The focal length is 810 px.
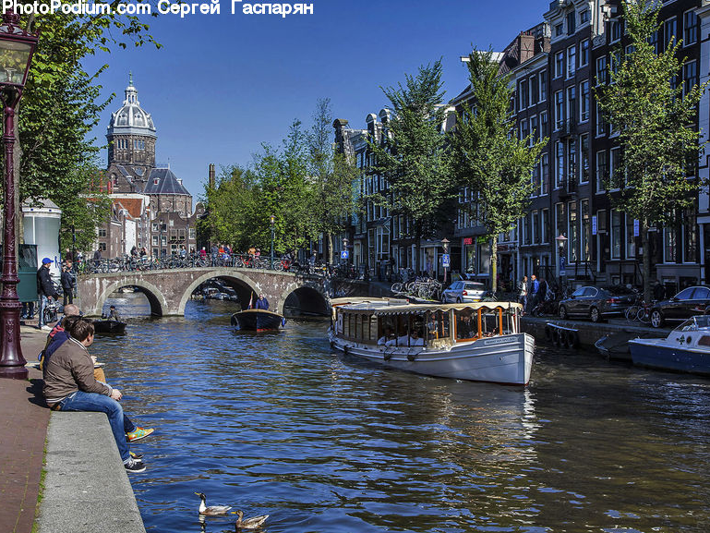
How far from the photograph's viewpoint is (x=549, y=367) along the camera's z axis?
92.0 ft

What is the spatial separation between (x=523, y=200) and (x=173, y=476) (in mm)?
34445

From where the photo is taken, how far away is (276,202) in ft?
231

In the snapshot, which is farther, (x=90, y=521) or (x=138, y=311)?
(x=138, y=311)

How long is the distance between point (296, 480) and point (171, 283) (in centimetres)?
4431

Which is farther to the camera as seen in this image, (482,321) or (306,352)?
(306,352)

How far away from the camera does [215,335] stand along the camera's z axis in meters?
40.5

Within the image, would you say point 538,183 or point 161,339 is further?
point 538,183

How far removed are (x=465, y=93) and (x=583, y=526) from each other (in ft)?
172

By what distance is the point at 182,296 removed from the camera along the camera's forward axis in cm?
5528

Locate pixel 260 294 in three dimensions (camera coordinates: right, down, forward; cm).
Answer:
(-649, 191, 5596)

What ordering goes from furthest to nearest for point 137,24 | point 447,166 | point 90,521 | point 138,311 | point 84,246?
1. point 84,246
2. point 138,311
3. point 447,166
4. point 137,24
5. point 90,521

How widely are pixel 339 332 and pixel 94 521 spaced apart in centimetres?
2922

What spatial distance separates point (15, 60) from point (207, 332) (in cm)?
3077

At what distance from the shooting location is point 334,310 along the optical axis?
121 feet

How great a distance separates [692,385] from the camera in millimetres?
23799

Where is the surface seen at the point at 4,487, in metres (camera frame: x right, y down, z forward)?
(-3.08, 1.94, 7.07)

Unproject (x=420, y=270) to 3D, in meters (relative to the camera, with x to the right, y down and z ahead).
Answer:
(4.80, 0.27, 59.87)

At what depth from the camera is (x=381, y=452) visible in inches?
574

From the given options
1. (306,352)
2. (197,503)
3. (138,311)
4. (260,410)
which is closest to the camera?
(197,503)

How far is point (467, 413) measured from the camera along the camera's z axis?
19726 mm

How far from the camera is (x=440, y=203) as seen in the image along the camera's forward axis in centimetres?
5319

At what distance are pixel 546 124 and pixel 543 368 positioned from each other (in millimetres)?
26327
